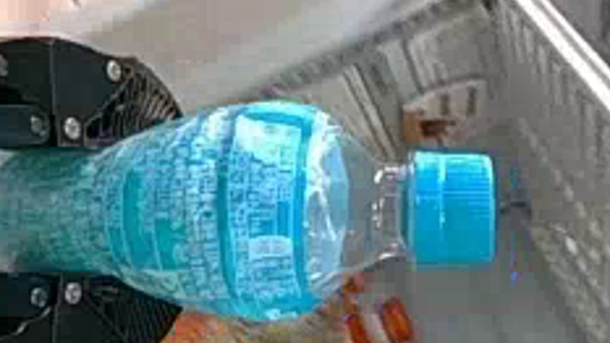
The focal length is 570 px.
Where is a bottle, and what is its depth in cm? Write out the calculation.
Location: (239, 205)
Edges: (192, 116), (192, 307)
Span in pixels = 307 - 116 = 191 px
True span ≈ 4.6 cm
Distance = focal length * true span / span in pixels = 570 * 4.6 / 191 = 13.7 cm
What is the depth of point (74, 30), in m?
0.323
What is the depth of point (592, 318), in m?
0.509
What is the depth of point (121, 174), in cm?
13.6
